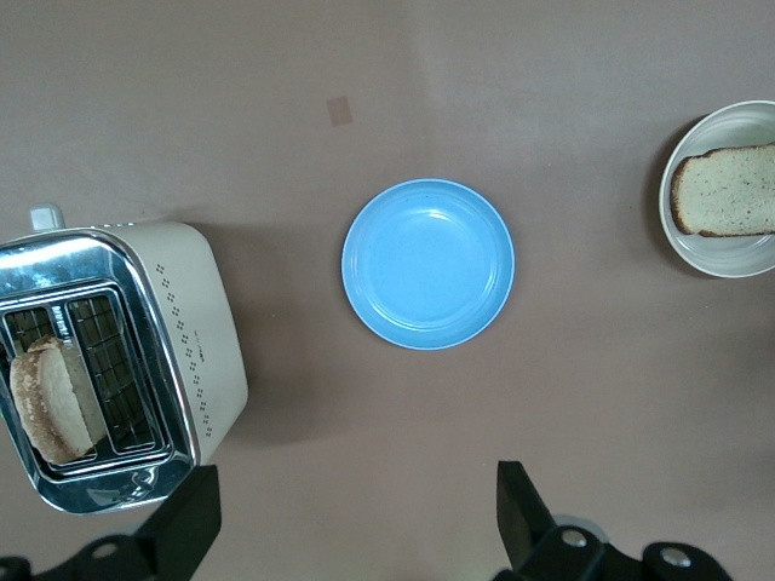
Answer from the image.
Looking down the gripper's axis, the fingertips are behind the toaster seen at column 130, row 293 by 221 millimetres.
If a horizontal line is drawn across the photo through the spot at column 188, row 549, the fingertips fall above it.
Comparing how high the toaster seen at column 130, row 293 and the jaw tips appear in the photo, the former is higher.
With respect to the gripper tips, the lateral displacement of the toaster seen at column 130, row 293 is 203 millimetres left.
